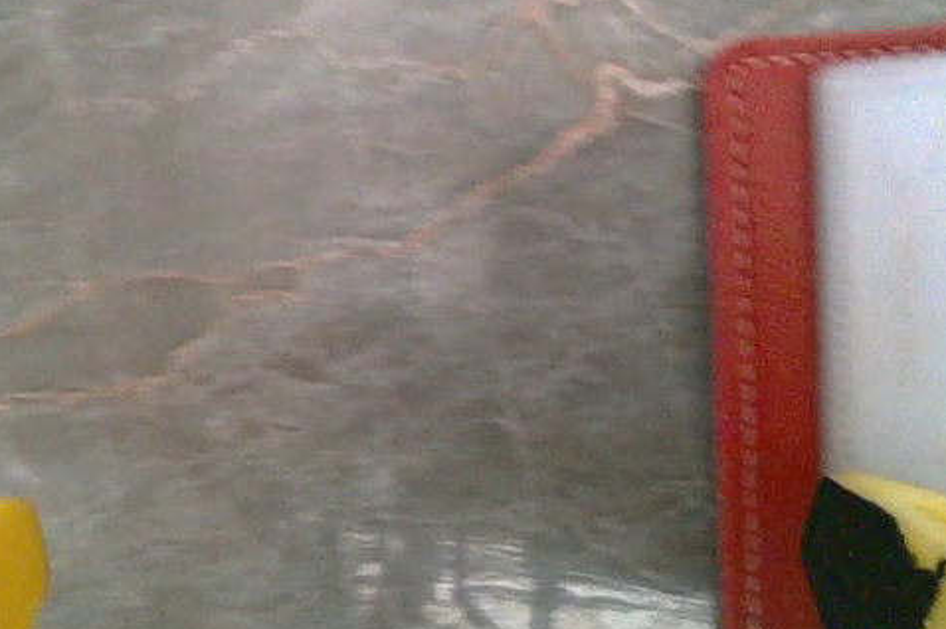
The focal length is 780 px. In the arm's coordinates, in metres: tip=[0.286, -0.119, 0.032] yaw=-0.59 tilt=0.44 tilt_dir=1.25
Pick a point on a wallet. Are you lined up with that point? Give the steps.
Wallet: at (881, 163)
Where the gripper would land: (443, 454)
Error right in the image ≈ 0.060 m
Error up in the image ≈ 0.041 m
Image right, in the arm's axes = (cos(yaw), sin(yaw)) = (cos(-0.59), sin(-0.59)) = (0.831, -0.556)
Image up, in the arm's axes = (-sin(yaw), cos(yaw)) = (0.556, 0.831)
Move = error right × image right + error up × image up = 0.060 × (0.831, -0.556) + 0.041 × (0.556, 0.831) = (0.073, 0.001) m
New position = tip + move = (0.286, -0.119) + (0.073, 0.001) = (0.359, -0.118) m
Length of the move = √(0.073² + 0.001²) = 0.073 m
Lined up (within 0.02 m)? 0.073 ≥ 0.02, so no
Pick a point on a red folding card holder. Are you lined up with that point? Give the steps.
Red folding card holder: at (758, 93)
Where the gripper would land: (443, 454)
Error right in the image ≈ 0.045 m
Error up in the image ≈ 0.052 m
Image right, in the arm's axes = (cos(yaw), sin(yaw)) = (cos(-0.59), sin(-0.59)) = (0.831, -0.556)
Image up, in the arm's axes = (-sin(yaw), cos(yaw)) = (0.556, 0.831)
Move = error right × image right + error up × image up = 0.045 × (0.831, -0.556) + 0.052 × (0.556, 0.831) = (0.066, 0.018) m
New position = tip + move = (0.286, -0.119) + (0.066, 0.018) = (0.352, -0.101) m
Length of the move = √(0.066² + 0.018²) = 0.068 m
Lined up (within 0.02 m)? 0.068 ≥ 0.02, so no
